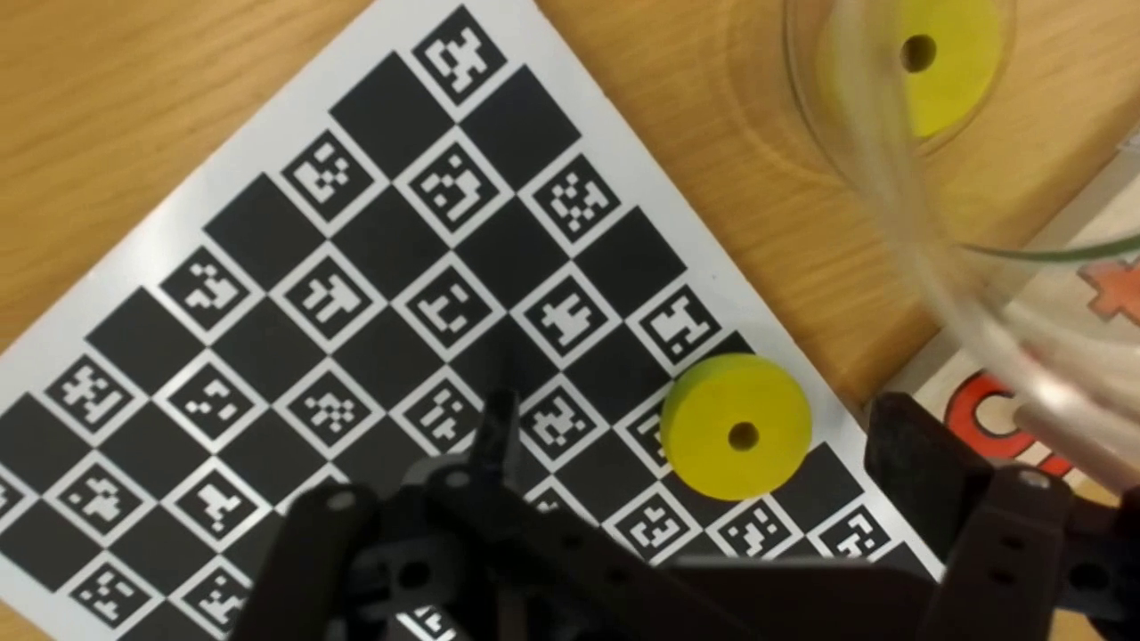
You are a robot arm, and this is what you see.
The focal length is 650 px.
**Is the holed yellow disc's width under 7.7 centimetres? Yes or no?**
yes

**What's the range from the camera to the holed yellow disc? A rough figure will do. Don't use digits.**
sixteen centimetres

